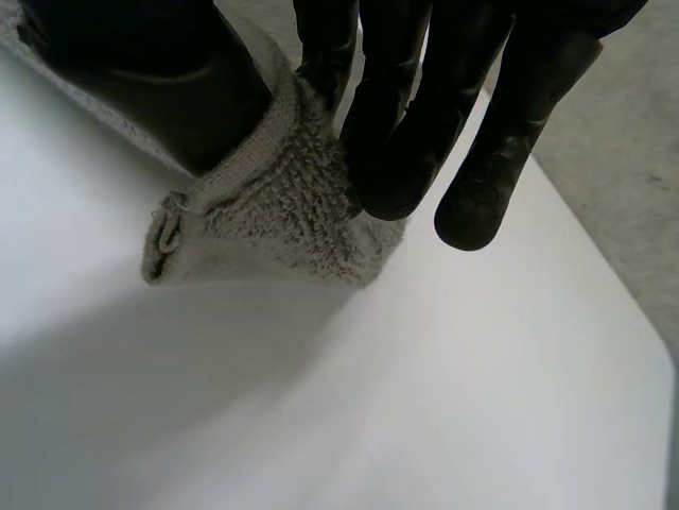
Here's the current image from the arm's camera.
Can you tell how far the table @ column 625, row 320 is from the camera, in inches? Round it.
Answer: 22
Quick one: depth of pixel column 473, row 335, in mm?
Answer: 336
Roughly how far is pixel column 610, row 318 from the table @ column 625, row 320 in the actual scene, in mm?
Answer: 46
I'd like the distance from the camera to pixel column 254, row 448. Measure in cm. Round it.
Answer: 20
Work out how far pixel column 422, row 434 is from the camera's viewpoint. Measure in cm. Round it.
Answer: 26
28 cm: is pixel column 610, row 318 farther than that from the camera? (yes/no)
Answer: yes
